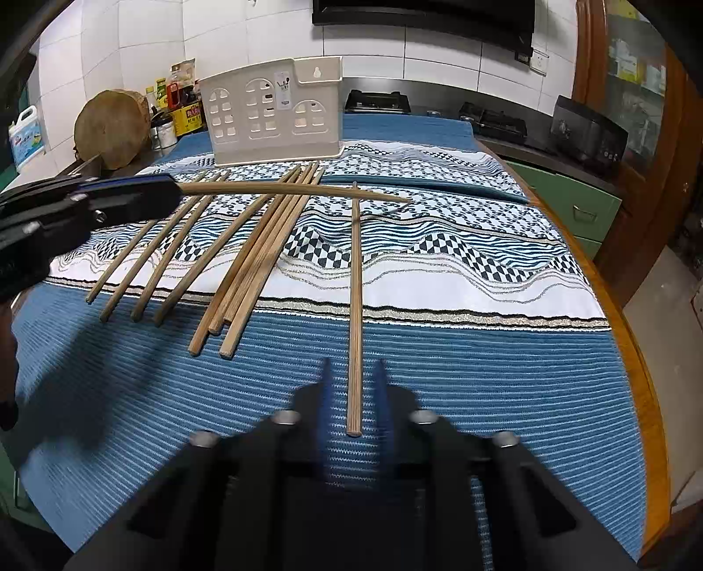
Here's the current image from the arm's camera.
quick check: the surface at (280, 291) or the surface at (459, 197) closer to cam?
surface at (280, 291)
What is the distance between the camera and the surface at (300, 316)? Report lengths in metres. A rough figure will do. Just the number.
0.16
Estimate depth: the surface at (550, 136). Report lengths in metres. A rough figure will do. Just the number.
0.71
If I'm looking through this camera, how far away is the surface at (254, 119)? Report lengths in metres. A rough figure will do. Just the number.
0.28
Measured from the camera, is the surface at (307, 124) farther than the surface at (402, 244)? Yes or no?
Yes.
